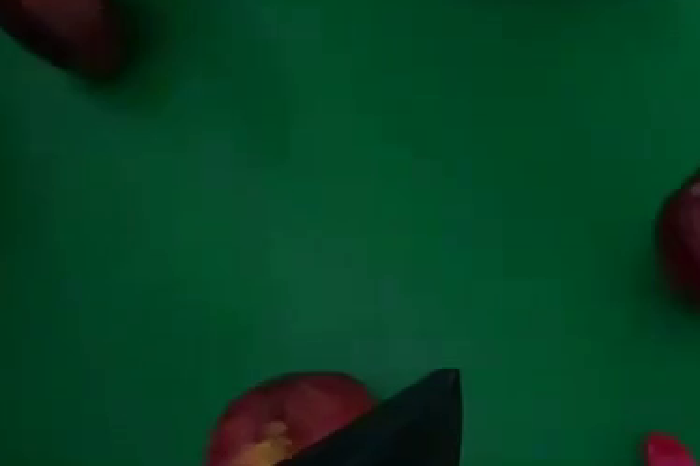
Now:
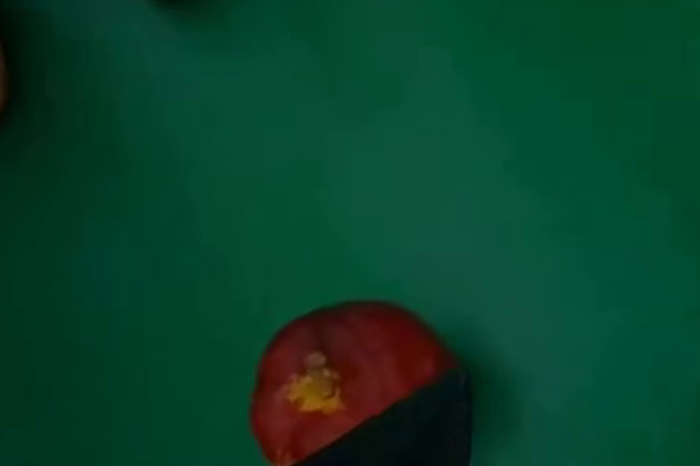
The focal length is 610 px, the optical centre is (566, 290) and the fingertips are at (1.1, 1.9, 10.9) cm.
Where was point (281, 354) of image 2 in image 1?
[236, 424]
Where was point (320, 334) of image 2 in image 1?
[280, 403]
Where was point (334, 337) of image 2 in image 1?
[288, 406]
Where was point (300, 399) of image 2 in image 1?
[254, 464]
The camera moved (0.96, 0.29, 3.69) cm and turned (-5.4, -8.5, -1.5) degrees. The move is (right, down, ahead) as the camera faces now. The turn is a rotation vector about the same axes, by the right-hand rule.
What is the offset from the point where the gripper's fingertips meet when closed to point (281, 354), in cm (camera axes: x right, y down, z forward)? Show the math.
Same point in image 1: (236, 424)
Lens distortion: small
With the camera's turn undone = (236, 424) rotated by (5.4, 8.5, 1.5) degrees = (347, 351)
Parallax in x = 347 − 281 = 66 px
Pixels from centre = 347 − 566 = -219 px
Depth = (focal length × move right − pixels from centre × move ahead) / parallax = (610 × 0.96 − (-219) × 3.69) / 66 = (585.6 − (-808.11)) / 66 = 1393.71 / 66 = 21.1 cm
Right of the camera = (x − centre x) × depth / focal length = (281 − 566) × 21.1 / 610 = -9.9 cm
Down from the camera = (y − centre y) × depth / focal length = (354 − 290) × 21.1 / 610 = 2.2 cm
Offset = (right, down, depth) − fingertips = (-9.9, 2.2, 21.1) − (1.1, 1.9, 10.9) = (-11.0, 0.3, 10.2) cm
Would closing now pinch that exact spot? no
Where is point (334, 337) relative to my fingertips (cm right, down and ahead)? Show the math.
Same point in image 1: (288, 406)
Lens distortion: small
With the camera's turn undone = (288, 406) rotated by (5.4, 8.5, 1.5) degrees = (392, 337)
Parallax in x = 392 − 334 = 58 px
Pixels from centre = 392 − 566 = -174 px
Depth = (focal length × move right − pixels from centre × move ahead) / parallax = (610 × 0.96 − (-174) × 3.69) / 58 = (585.6 − (-642.06)) / 58 = 1227.66 / 58 = 21.2 cm
Right of the camera = (x − centre x) × depth / focal length = (334 − 566) × 21.2 / 610 = -8.1 cm
Down from the camera = (y − centre y) × depth / focal length = (337 − 290) × 21.2 / 610 = 1.6 cm
Offset = (right, down, depth) − fingertips = (-8.1, 1.6, 21.2) − (1.1, 1.9, 10.9) = (-9.2, -0.3, 10.3) cm
Would closing now pinch that exact spot? no
